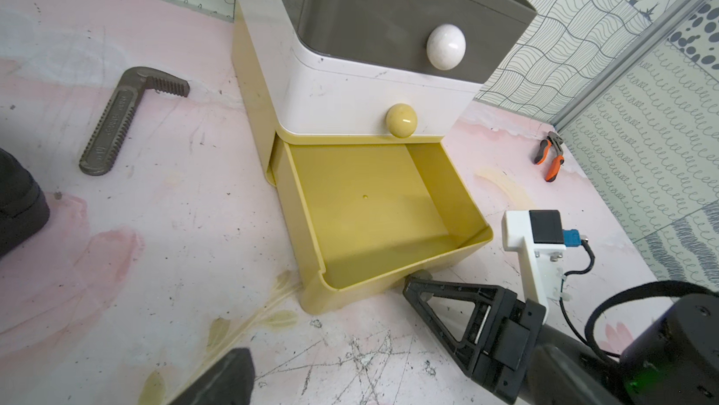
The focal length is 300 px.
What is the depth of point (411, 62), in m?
0.233
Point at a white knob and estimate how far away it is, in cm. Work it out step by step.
Position in the image: (445, 44)
Edge pixels: (426, 46), (465, 46)
Span in pixels = 465 - 426 = 39 px
True span ~ 2.8 cm
Depth = focal length * true span / span in pixels = 300 * 2.8 / 39 = 21.5 cm
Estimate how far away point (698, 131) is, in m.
0.595
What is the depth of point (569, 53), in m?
0.656
